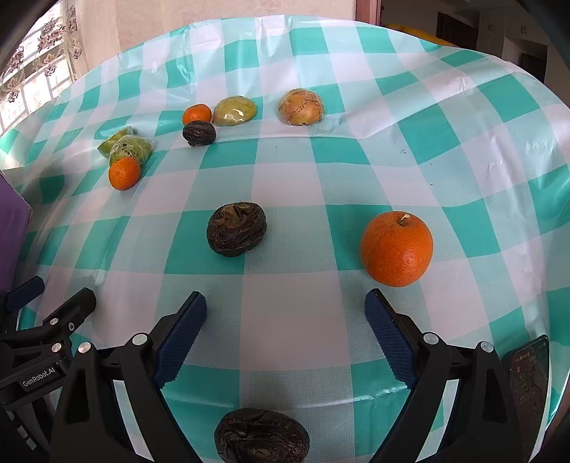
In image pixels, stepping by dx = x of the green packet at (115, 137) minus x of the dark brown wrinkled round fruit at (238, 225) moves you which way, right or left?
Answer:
left
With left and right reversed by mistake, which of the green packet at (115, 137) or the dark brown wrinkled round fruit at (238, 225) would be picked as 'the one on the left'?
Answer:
the dark brown wrinkled round fruit
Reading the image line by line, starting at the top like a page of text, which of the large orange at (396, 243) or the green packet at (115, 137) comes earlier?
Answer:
the green packet
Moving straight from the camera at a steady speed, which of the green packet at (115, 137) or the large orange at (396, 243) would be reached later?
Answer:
the green packet
